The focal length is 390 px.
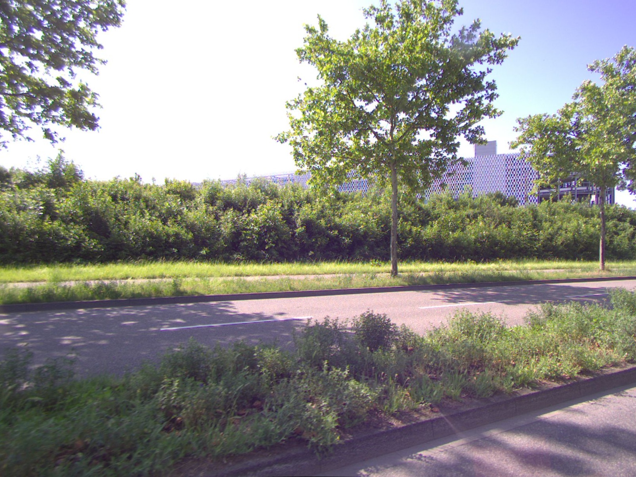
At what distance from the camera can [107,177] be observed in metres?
26.0

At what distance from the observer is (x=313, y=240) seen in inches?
1059

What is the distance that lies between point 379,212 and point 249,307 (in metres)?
22.5

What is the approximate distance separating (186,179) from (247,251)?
10.2 m

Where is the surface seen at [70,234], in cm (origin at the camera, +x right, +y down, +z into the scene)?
(-1234, -19, 1935)

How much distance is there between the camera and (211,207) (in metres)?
26.6

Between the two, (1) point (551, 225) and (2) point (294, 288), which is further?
(1) point (551, 225)

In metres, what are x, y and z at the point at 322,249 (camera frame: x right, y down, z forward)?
(0.32, 0.76, 27.20)

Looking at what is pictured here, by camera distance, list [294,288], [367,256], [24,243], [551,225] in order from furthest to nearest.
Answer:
[551,225] → [367,256] → [24,243] → [294,288]

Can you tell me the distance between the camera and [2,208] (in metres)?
18.3

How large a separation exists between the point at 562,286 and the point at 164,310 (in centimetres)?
1369

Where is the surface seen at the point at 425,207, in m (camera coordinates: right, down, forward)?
(10.24, -2.79, 37.37)

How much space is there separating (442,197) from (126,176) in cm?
2874

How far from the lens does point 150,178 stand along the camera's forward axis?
29.4 m

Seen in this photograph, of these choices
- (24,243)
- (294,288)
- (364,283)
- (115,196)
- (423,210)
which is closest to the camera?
(294,288)

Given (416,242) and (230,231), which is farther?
(416,242)

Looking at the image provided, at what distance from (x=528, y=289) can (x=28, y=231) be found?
70.9 ft

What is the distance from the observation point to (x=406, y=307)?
358 inches

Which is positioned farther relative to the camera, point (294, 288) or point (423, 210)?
point (423, 210)

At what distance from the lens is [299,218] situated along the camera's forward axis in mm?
26907

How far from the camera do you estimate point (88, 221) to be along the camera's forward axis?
21.0 meters

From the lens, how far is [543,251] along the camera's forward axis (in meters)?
36.6

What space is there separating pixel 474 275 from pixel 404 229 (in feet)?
48.8
